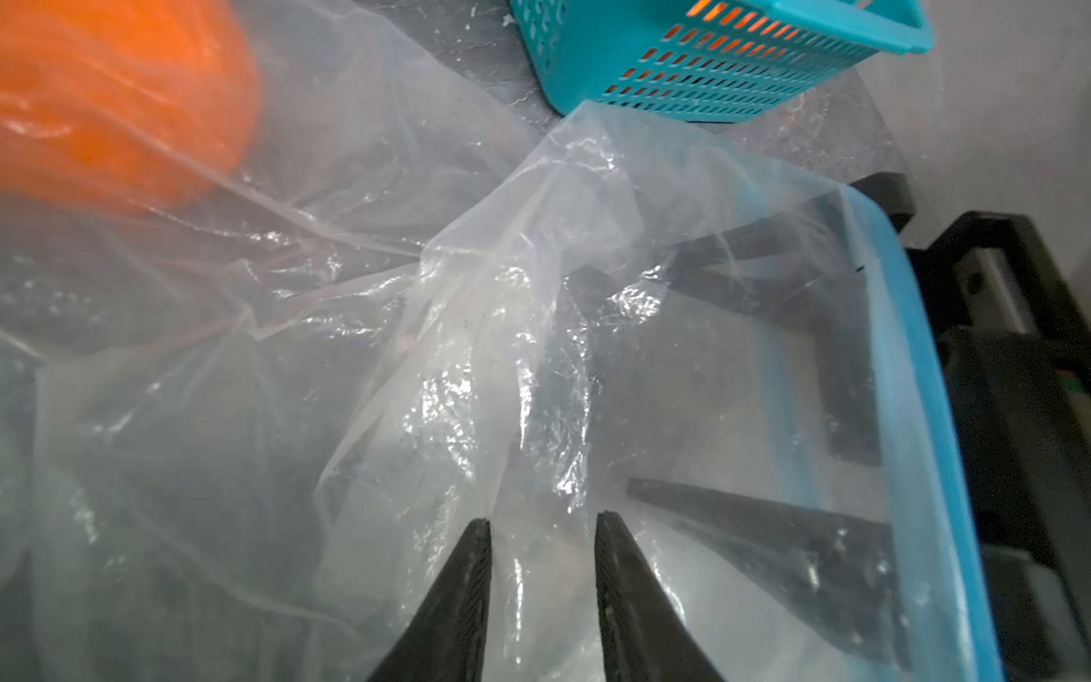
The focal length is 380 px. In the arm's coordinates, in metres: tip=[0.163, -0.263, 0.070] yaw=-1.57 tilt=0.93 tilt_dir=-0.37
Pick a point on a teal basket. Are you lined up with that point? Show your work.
Teal basket: at (706, 60)
Where the gripper would land if it went straight down: (479, 522)
Error right in the picture ≈ 0.086 m
Error up in the picture ≈ 0.199 m
Picture right, in the arm's axes = (cos(yaw), sin(yaw)) = (cos(-1.57), sin(-1.57)) = (0.001, -1.000)
Picture up, in the arm's axes = (-sin(yaw), cos(yaw)) = (1.000, 0.001)
Move = error right × picture right + error up × picture up = 0.086 × (0.001, -1.000) + 0.199 × (1.000, 0.001) = (0.199, -0.086) m
Goal = tip + move = (0.163, -0.263) + (0.199, -0.086) = (0.362, -0.349) m
Length of the move = √(0.199² + (-0.086)²) = 0.217 m
Lined up (within 0.02 m)? 0.217 ≥ 0.02, so no
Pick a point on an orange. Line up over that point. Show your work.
Orange: at (134, 136)
Where the gripper would land if it went straight down: (479, 522)
Error right in the picture ≈ -0.128 m
Error up in the picture ≈ 0.114 m
Picture right, in the arm's axes = (cos(yaw), sin(yaw)) = (cos(-1.57), sin(-1.57)) = (0.001, -1.000)
Picture up, in the arm's axes = (-sin(yaw), cos(yaw)) = (1.000, 0.001)
Move = error right × picture right + error up × picture up = -0.128 × (0.001, -1.000) + 0.114 × (1.000, 0.001) = (0.114, 0.128) m
Goal = tip + move = (0.163, -0.263) + (0.114, 0.128) = (0.277, -0.135) m
Length of the move = √(0.114² + 0.128²) = 0.171 m
Lined up before moving (within 0.02 m)? 0.171 ≥ 0.02, so no
